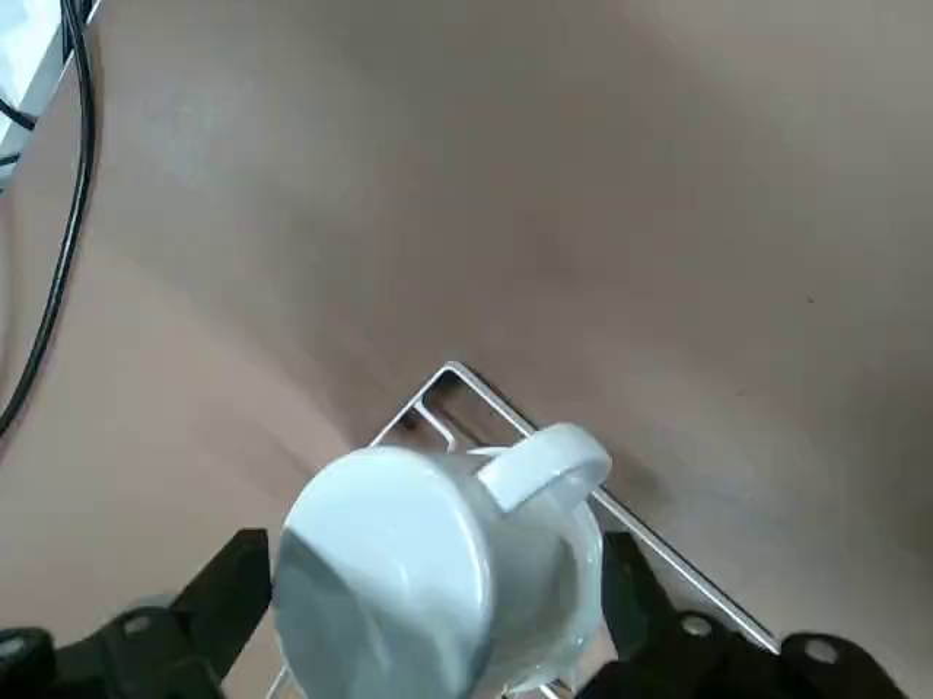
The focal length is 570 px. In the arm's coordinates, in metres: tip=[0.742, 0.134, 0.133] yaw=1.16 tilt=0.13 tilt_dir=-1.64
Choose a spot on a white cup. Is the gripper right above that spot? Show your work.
White cup: at (439, 574)
Spot straight below the gripper: (438, 540)
Error right in the picture ≈ 0.006 m
Error up in the picture ≈ 0.009 m, ignoring height (the point only appears below the landing spot because of the viewpoint)
Picture right, in the arm's axes = (cos(yaw), sin(yaw)) = (cos(1.16), sin(1.16)) = (0.399, 0.917)
Picture up, in the arm's axes = (-sin(yaw), cos(yaw)) = (-0.917, 0.399)
Move = error right × picture right + error up × picture up = 0.006 × (0.399, 0.917) + 0.009 × (-0.917, 0.399) = (-0.006, 0.009) m
Goal = tip + move = (0.742, 0.134) + (-0.006, 0.009) = (0.736, 0.143) m
Length of the move = √((-0.006)² + 0.009²) = 0.011 m
Lined up (within 0.02 m)? 0.011 < 0.02, so yes
